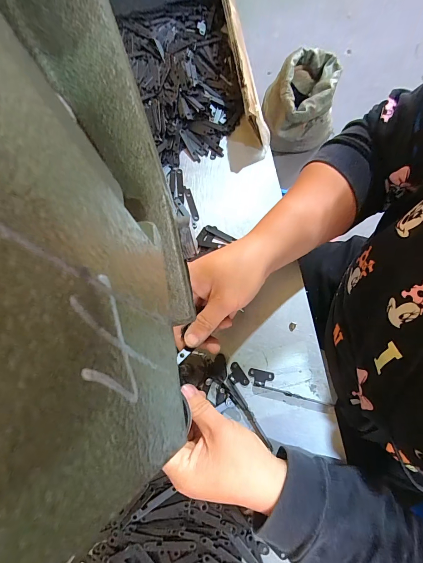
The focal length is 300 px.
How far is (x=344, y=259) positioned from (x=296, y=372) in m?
0.268

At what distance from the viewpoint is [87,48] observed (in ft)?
0.397

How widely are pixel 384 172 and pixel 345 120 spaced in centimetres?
130.8

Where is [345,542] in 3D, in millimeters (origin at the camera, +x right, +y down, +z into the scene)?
(105, 204, 210)

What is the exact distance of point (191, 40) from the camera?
50.7 centimetres

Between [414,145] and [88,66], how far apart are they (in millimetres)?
290

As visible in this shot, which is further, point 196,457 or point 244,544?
point 244,544

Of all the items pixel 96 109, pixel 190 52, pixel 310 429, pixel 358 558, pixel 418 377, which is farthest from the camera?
pixel 190 52

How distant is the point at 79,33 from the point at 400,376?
34.3 cm

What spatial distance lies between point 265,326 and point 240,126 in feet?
0.955

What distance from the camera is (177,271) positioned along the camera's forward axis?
0.596 feet

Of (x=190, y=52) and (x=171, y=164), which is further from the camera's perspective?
(x=190, y=52)

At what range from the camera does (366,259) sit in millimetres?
322

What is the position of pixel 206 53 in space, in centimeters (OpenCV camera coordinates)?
(-0.4, -35.2, 49.6)

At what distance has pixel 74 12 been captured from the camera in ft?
0.373

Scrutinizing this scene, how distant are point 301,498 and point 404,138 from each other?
332 millimetres

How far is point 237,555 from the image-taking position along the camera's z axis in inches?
10.81

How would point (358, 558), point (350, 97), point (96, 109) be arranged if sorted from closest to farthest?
1. point (96, 109)
2. point (358, 558)
3. point (350, 97)

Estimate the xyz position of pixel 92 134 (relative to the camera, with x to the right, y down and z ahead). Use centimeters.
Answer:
(-5.1, -6.3, 14.0)

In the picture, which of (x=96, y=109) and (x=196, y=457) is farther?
(x=196, y=457)

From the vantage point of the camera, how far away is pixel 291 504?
0.217 meters

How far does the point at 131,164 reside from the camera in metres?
0.148

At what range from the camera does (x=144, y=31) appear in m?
0.528
